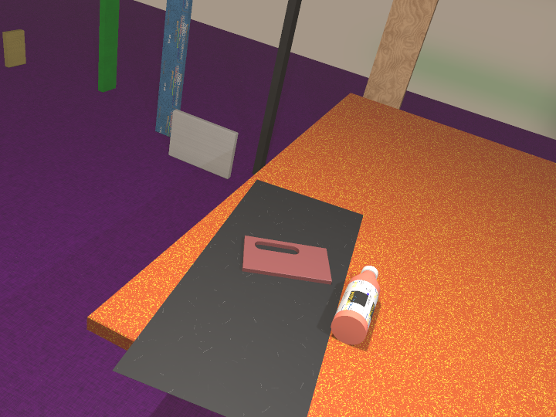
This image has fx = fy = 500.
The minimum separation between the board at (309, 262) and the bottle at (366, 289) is 3 centimeters.
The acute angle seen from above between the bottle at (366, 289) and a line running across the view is 69 degrees.
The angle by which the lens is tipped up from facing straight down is 59 degrees.
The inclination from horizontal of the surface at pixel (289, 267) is 0 degrees.
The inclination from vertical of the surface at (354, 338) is 0 degrees.
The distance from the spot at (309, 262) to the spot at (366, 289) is 14 centimeters.
